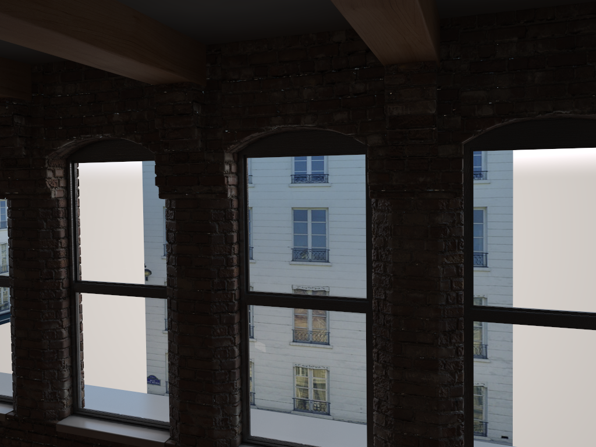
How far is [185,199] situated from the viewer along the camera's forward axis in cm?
348

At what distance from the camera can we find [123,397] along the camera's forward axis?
3915mm

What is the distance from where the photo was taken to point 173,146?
335 centimetres

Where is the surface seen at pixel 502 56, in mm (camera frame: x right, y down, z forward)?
(1094, -767, 2766)

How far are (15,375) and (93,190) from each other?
5.27ft

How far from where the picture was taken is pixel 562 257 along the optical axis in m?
2.92

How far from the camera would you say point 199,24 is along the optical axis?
291 cm

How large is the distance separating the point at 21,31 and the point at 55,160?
76.9 inches

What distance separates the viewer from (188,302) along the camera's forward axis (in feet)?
11.5

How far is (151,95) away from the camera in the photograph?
3498 mm

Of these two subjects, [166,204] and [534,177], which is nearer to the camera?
[534,177]

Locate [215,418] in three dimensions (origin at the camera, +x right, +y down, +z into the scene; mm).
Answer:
(-558, 1475, 3471)

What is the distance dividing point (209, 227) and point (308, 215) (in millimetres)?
663

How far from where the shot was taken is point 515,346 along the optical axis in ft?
9.81

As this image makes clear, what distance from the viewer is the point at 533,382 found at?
9.74 feet

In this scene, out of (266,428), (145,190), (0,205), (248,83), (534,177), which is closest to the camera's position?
(534,177)

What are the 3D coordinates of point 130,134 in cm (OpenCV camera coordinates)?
(-116, -45, 356)

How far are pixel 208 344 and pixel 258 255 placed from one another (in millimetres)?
677

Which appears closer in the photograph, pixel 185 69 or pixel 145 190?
pixel 185 69

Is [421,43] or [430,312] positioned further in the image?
[430,312]

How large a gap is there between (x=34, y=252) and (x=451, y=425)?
318 cm

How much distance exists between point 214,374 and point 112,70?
204cm

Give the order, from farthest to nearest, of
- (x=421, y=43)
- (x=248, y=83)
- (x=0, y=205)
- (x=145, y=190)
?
(x=0, y=205), (x=145, y=190), (x=248, y=83), (x=421, y=43)
